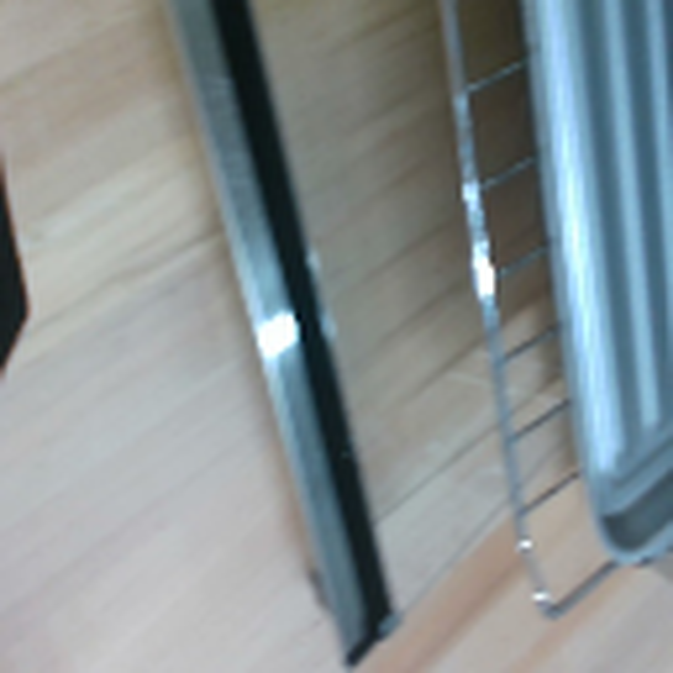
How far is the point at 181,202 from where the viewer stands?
278 mm

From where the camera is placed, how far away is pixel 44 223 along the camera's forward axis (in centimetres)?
25.6

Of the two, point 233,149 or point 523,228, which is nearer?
point 233,149

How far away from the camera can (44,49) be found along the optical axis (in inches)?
9.76

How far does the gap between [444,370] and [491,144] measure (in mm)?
92

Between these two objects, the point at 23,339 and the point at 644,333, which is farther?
the point at 644,333

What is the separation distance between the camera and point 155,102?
26.8 cm

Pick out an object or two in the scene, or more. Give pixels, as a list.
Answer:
- wire tray (512, 370)

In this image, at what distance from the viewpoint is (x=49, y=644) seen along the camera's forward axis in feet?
0.905

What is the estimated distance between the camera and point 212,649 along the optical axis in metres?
0.309

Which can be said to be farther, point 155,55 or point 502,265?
point 502,265

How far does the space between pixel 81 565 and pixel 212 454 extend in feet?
0.209

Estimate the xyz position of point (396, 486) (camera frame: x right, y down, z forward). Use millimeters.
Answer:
(31, 60, 341)

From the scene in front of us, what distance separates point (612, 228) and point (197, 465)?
0.221 m

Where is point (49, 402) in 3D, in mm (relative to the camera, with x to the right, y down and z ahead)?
(-116, 20, 265)

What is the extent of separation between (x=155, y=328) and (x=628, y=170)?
237mm

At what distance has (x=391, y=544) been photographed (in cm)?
34.4

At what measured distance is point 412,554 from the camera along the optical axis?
1.150ft
